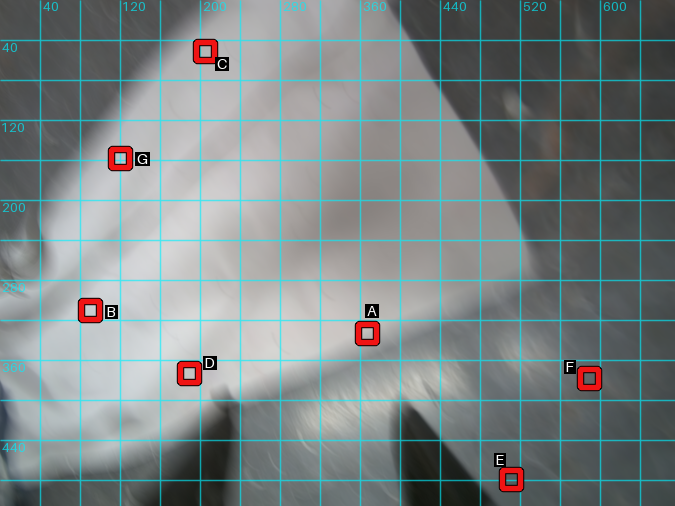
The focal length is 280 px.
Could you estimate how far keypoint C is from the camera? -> 15.3 centimetres.
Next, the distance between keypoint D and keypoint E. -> 20.4 centimetres.
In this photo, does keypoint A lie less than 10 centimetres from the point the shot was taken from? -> No.
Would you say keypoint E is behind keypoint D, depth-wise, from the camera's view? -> No.
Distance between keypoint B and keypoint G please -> 10.7 centimetres.
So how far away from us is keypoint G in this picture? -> 18.0 centimetres.
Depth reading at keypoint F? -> 14.2 centimetres.
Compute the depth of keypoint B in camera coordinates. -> 19.9 centimetres.
